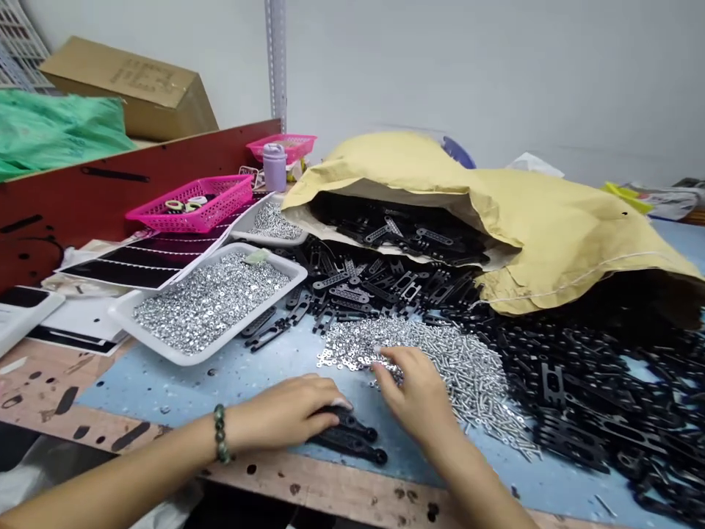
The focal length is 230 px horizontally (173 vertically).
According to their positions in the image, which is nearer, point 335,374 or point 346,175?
point 335,374

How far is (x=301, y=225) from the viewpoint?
0.41 meters

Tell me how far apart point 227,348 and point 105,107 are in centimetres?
97.5

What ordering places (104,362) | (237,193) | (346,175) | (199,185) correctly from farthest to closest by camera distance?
(199,185) > (237,193) > (346,175) > (104,362)

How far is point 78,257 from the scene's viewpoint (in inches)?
13.42

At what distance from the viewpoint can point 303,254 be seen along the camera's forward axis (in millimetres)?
458

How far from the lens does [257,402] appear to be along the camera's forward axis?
0.726ft

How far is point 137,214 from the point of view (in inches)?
16.75

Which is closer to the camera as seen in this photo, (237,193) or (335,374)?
(335,374)

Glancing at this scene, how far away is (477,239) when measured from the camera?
1.803ft

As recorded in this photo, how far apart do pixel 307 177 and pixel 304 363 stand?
42.2 centimetres

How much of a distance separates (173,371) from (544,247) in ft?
2.19

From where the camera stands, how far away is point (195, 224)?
1.393 feet

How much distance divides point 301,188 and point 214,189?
0.35 metres

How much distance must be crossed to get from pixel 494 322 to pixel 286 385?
1.175ft

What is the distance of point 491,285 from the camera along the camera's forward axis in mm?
460

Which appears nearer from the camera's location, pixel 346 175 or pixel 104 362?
pixel 104 362

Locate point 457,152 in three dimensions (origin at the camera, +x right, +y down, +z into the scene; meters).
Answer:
(0.495, -0.721, 1.183)

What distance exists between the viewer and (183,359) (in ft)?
0.83

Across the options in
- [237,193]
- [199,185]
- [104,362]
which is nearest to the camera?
[104,362]

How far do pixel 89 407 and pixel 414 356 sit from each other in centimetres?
39.0

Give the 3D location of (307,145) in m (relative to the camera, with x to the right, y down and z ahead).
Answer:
(-0.172, -0.592, 0.850)

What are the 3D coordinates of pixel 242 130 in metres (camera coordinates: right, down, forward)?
(-0.351, -0.562, 0.696)
